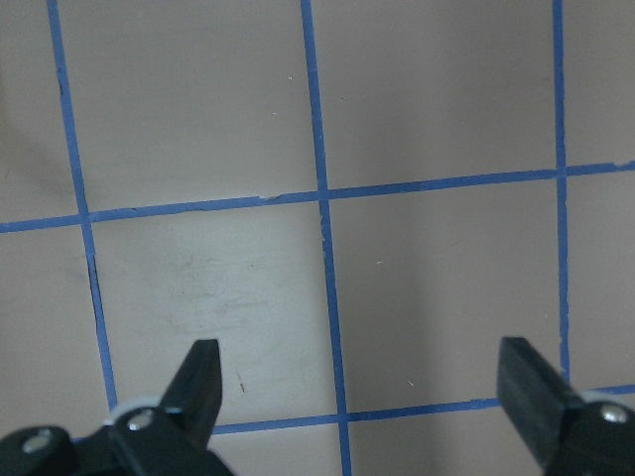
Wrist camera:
Query: Now find how far point (474,131) is from point (137,121). Use cm.
Result: 32.9 cm
Query: Seen from the camera, which is farther off, point (539,404) or point (232,22)?
Result: point (232,22)
Query: Find the depth of point (137,121). Use cm.
Result: 45.0 cm
Query: Could you estimate how far point (313,148) is from the camera in cm?
Result: 45.6 cm
Query: Report the depth value at point (24,367). Use cm.
Result: 48.1 cm
Query: How far away does point (424,127) sit from the point where this was shot in cm?
Result: 45.5 cm
